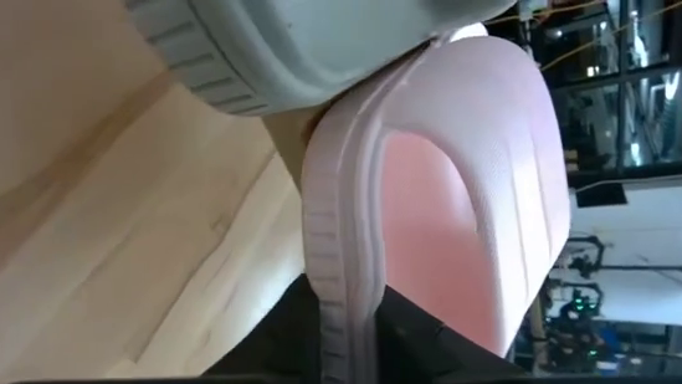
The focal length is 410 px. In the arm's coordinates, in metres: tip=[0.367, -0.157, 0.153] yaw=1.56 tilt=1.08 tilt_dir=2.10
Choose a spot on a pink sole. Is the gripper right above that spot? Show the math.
Pink sole: at (336, 286)
Where the gripper would land: (46, 279)
Error right in the image ≈ -0.023 m (as if seen from straight overhead; perspective puts the point's pixel right of the landing spot)
Error up in the image ≈ 0.003 m
Image right, in the arm's axes = (cos(yaw), sin(yaw)) = (cos(1.56), sin(1.56)) = (0.011, 1.000)
Image up, in the arm's axes = (-sin(yaw), cos(yaw)) = (-1.000, 0.011)
Move = error right * image right + error up * image up = -0.023 * (0.011, 1.000) + 0.003 * (-1.000, 0.011) = (-0.003, -0.023) m
New position = tip + move = (0.367, -0.157) + (-0.003, -0.023) = (0.364, -0.180) m
Length of the move = sqrt((-0.003)^2 + (-0.023)^2) = 0.023 m
Lined up (within 0.02 m)? 0.023 >= 0.02, so no
